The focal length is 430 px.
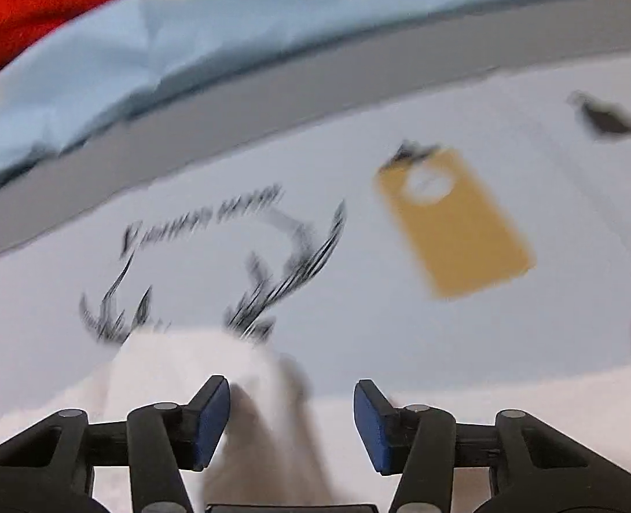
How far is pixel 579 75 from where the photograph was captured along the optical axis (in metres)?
0.29

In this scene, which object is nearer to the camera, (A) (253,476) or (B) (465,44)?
(A) (253,476)

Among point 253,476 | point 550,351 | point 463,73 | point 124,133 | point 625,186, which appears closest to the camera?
point 253,476

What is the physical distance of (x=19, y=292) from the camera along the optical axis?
0.29m

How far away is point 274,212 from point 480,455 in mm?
210

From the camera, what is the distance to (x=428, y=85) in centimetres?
32.3

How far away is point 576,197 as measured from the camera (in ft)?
0.71

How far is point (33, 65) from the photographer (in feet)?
1.39

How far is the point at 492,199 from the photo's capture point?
9.13 inches

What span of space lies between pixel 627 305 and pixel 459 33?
323 millimetres

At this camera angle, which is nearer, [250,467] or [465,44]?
[250,467]

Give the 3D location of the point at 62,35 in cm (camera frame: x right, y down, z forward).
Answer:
(-30.1, -27.7, 41.2)

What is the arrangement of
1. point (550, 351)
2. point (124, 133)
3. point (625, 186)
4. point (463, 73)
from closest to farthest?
1. point (550, 351)
2. point (625, 186)
3. point (463, 73)
4. point (124, 133)

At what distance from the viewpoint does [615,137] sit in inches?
9.49

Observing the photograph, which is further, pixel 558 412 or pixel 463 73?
pixel 463 73

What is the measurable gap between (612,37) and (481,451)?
46.2 cm

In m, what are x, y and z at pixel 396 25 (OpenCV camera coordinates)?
(0.091, -0.253, 0.420)

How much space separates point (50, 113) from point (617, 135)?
22.86 inches

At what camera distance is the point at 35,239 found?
33.7 centimetres

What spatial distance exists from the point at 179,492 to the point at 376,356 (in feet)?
0.46

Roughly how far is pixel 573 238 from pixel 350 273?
0.12m

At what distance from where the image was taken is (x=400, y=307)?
20.3 cm

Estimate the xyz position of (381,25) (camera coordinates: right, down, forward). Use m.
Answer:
(0.074, -0.255, 0.427)
